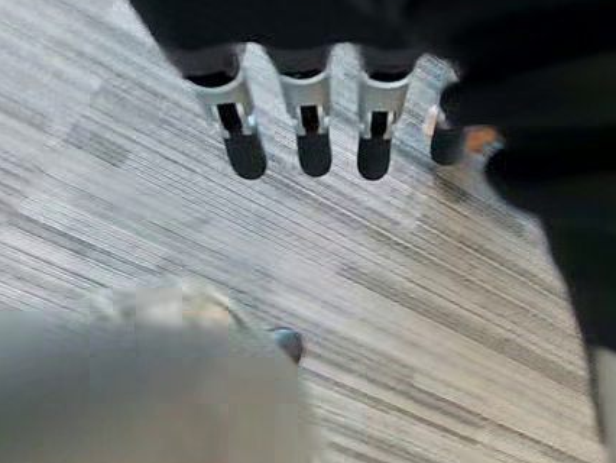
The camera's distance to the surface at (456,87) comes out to 7cm.
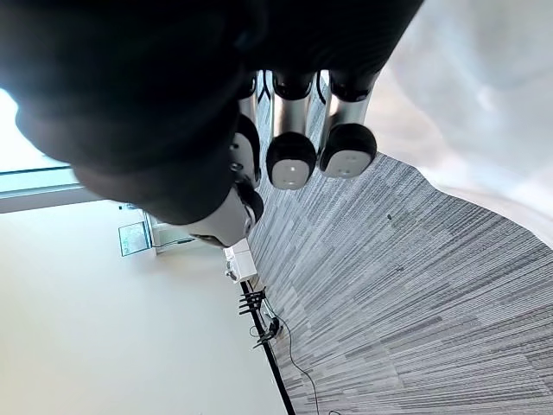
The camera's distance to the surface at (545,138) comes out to 22cm.
